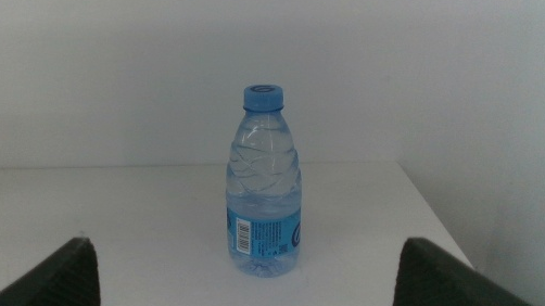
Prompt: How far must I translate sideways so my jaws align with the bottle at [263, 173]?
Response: 1.1 inches right

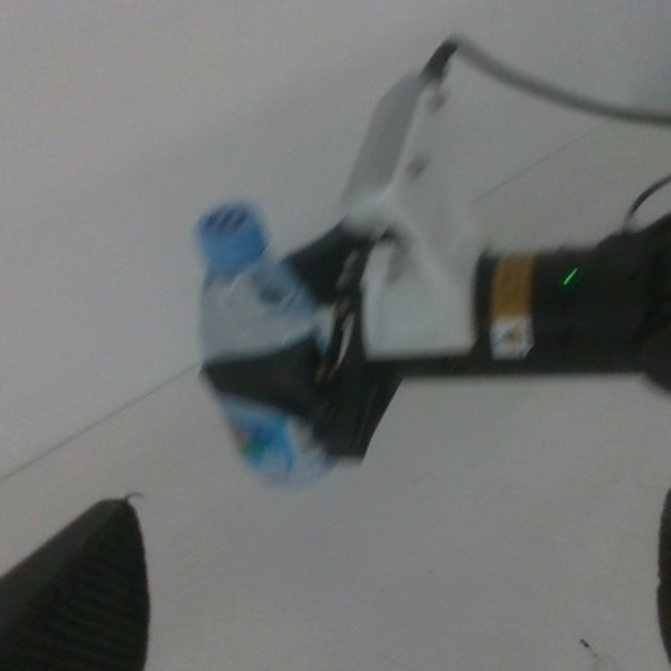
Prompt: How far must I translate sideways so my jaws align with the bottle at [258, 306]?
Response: 2.2 inches left

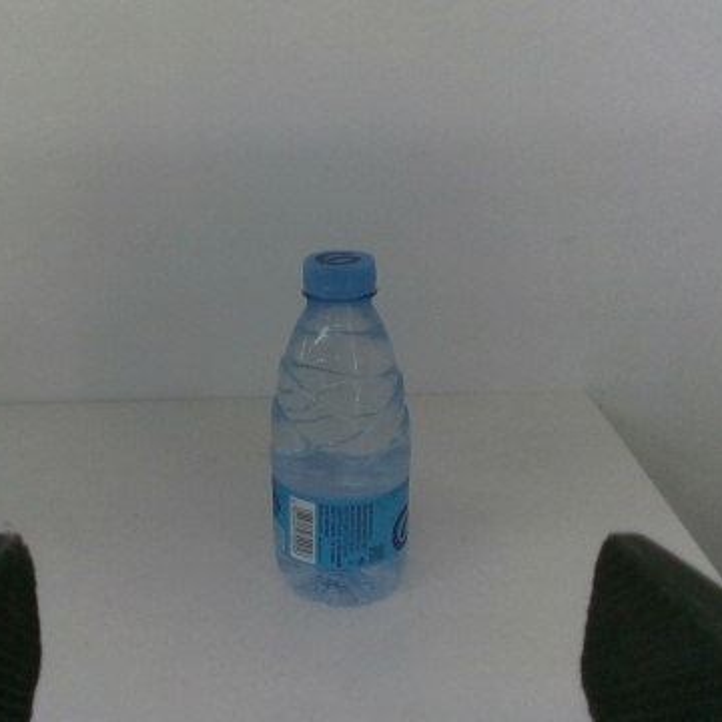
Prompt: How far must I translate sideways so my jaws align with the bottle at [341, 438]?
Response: 1.1 inches right

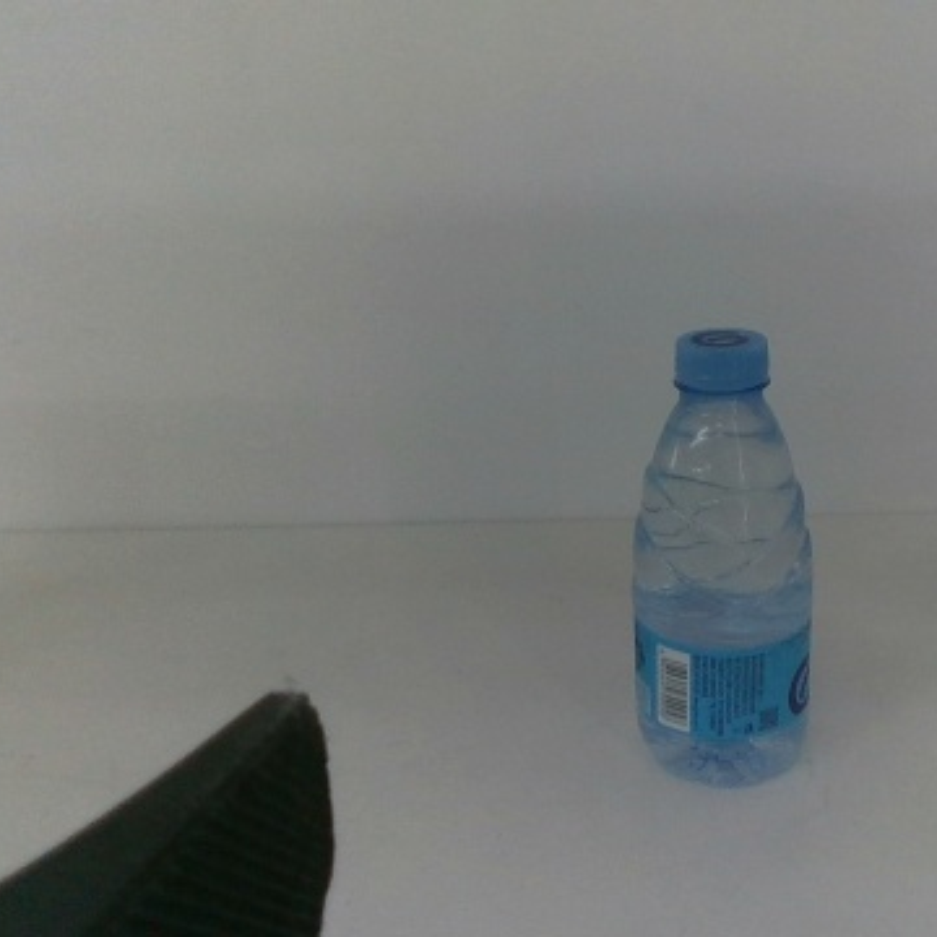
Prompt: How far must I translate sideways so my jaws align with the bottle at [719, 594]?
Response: 1.0 inches right

